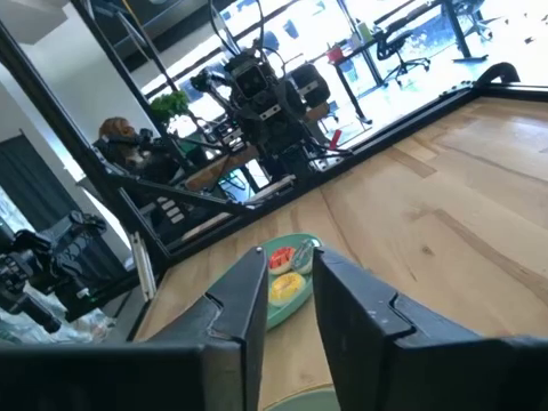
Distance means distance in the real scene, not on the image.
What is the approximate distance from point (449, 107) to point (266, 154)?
1.185 feet

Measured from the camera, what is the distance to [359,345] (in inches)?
2.87

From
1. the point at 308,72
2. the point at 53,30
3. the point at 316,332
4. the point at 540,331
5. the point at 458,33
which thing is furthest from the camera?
the point at 458,33

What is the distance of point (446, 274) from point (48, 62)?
4044 millimetres

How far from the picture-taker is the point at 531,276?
0.305 metres

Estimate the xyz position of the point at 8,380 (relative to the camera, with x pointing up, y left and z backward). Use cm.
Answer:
(-1.6, 2.4, -3.3)

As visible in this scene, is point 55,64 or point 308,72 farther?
point 55,64

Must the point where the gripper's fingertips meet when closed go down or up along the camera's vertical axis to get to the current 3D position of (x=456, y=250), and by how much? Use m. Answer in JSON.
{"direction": "down", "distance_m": 0.027}

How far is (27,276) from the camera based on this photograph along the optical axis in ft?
2.479

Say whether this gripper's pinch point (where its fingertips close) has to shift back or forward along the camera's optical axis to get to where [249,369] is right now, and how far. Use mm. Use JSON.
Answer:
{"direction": "back", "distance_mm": 43}

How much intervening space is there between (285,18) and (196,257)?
343.5 centimetres

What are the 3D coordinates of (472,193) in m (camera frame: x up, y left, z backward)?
(0.014, -0.236, -0.451)

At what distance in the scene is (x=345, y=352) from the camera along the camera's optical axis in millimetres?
81

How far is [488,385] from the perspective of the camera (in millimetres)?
40

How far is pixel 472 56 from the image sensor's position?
3696 millimetres

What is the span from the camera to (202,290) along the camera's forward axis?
61.5cm

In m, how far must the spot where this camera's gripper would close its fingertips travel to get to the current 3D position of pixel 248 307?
0.042

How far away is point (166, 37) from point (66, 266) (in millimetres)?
3544

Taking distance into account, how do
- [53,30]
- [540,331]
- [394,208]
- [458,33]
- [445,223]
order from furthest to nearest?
[458,33] → [53,30] → [394,208] → [445,223] → [540,331]

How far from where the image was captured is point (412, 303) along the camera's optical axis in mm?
73

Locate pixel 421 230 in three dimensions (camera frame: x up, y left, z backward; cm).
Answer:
(-2.9, -17.2, -44.0)

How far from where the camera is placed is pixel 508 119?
567 mm

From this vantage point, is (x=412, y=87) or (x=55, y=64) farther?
(x=412, y=87)

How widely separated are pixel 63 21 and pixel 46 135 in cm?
106.7

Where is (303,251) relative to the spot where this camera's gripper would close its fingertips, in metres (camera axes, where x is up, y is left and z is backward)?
(-0.042, -0.031, -0.381)

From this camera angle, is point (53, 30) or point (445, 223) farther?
point (53, 30)

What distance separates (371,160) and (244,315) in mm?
697
